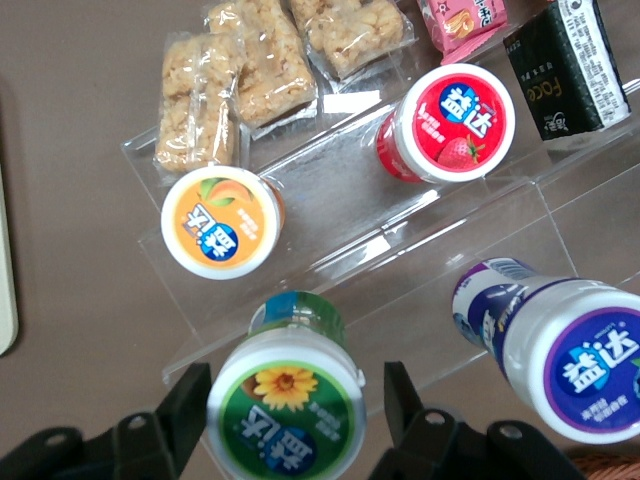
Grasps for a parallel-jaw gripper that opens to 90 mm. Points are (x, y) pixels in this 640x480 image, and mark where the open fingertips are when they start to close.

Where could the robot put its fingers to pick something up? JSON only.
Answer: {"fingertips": [[216, 150], [250, 287]]}

